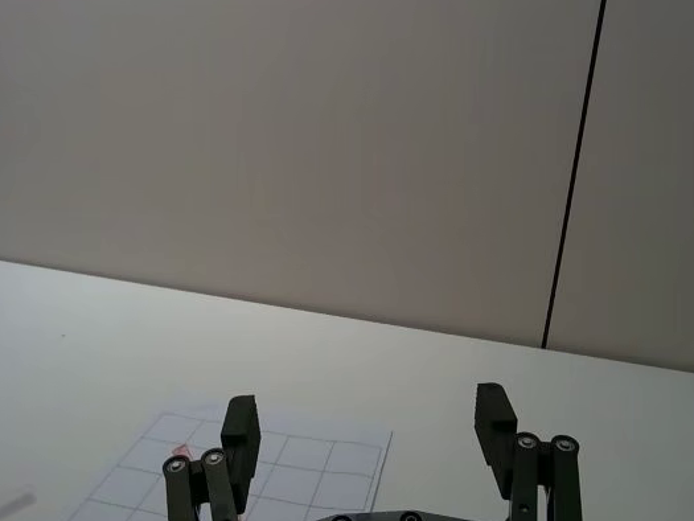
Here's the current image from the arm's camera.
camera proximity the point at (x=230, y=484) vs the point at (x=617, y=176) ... The point at (x=230, y=484).
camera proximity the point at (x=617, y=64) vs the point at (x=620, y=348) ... The point at (x=617, y=64).
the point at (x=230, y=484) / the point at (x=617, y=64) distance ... 0.439 metres.
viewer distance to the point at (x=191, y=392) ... 0.475 metres.
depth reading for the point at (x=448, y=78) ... 0.468 metres.
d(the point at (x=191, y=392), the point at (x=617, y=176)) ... 0.427 metres.
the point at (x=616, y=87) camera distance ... 0.428 metres.
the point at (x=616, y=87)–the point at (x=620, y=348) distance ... 0.249 metres.
